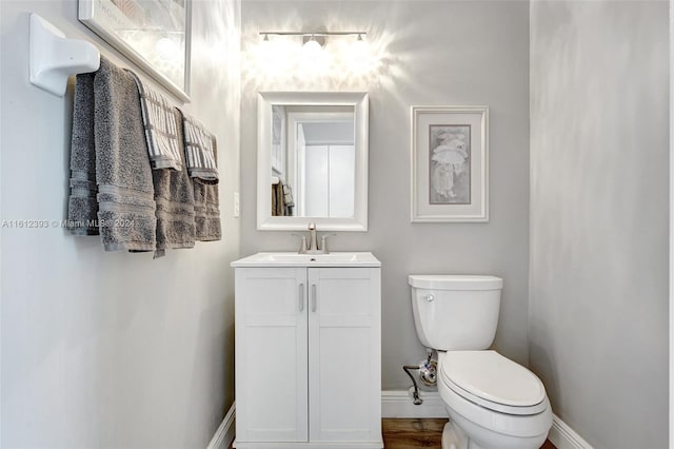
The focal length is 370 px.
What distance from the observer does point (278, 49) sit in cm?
199

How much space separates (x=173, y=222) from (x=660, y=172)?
4.89ft

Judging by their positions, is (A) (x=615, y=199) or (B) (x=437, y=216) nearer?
(A) (x=615, y=199)

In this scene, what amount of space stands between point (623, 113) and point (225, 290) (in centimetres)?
178

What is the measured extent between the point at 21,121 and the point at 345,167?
1492 millimetres

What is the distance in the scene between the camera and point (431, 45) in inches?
78.3

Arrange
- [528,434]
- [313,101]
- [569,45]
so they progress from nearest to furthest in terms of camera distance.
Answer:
[528,434] < [569,45] < [313,101]

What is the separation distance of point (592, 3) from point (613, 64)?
1.04 feet

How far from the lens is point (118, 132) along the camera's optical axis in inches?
30.1

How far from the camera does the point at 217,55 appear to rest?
164 cm

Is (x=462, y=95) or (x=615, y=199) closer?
(x=615, y=199)

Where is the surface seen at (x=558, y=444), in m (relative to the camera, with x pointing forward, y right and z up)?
(1.66, 1.01, -1.00)

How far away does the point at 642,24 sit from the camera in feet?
4.05

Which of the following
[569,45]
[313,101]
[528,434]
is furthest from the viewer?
[313,101]

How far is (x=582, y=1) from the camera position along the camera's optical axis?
5.03 feet

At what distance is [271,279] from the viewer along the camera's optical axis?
158 cm

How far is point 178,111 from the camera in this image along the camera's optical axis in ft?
3.50

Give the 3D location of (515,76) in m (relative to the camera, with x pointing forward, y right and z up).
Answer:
(1.98, 0.96, 0.80)

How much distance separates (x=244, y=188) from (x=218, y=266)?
1.71 ft

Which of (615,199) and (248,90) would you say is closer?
(615,199)

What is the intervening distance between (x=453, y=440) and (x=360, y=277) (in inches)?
33.7

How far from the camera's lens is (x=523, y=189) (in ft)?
6.52

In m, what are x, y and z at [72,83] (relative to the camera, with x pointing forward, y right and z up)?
(0.77, -0.56, 0.30)
